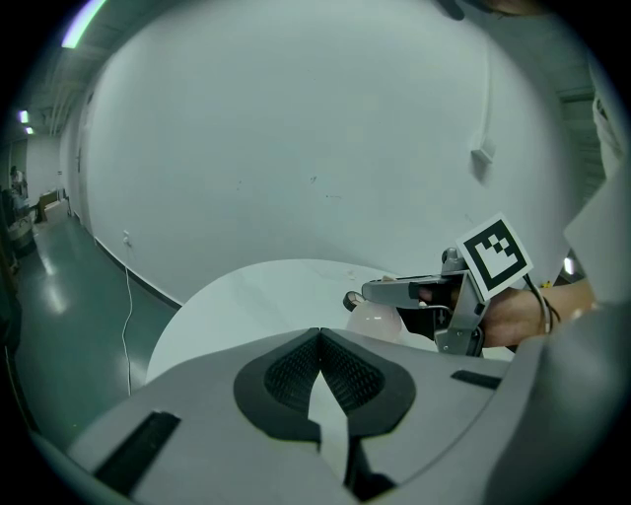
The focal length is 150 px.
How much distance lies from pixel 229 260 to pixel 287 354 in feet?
2.021

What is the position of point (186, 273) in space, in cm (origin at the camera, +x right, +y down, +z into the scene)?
(-69.0, 10.6, 63.0)

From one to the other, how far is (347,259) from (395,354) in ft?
1.520

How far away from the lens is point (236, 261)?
56.8cm

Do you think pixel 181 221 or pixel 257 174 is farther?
pixel 181 221

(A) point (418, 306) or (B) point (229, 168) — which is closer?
(A) point (418, 306)

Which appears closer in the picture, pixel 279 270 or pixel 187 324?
pixel 187 324

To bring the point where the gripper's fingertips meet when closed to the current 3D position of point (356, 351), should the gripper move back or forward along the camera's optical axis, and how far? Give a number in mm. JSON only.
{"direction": "back", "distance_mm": 39}

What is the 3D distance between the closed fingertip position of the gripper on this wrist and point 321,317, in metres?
0.160

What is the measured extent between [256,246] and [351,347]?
52.6cm

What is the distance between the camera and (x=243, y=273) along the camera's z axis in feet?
0.941

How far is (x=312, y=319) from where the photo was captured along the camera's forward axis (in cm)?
24.7

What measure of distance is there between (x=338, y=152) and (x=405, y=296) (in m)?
0.429

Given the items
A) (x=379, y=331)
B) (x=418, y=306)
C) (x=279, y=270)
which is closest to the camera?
(x=418, y=306)

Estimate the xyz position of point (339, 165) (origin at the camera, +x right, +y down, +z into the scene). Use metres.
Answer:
(0.065, -0.266, 0.407)

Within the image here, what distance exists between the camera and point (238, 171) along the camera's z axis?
0.432 meters

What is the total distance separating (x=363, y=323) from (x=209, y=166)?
0.661m

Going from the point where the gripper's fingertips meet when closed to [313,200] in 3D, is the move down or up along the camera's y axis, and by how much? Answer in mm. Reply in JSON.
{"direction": "up", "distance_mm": 221}

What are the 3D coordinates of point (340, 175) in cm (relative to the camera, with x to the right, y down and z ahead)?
(6.8, -23.9, 41.8)

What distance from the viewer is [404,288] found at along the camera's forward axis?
14.6cm

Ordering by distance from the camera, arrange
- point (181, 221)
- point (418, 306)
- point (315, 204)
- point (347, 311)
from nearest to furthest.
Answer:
point (418, 306) → point (347, 311) → point (315, 204) → point (181, 221)

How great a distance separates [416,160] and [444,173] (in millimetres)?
115

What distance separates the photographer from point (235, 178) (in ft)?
1.448

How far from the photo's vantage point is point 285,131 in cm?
37.6

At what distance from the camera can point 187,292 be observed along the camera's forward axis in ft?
2.236

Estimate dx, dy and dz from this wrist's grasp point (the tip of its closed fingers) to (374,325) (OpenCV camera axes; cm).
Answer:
(6.3, 3.8, 6.1)

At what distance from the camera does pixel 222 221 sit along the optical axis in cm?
50.6
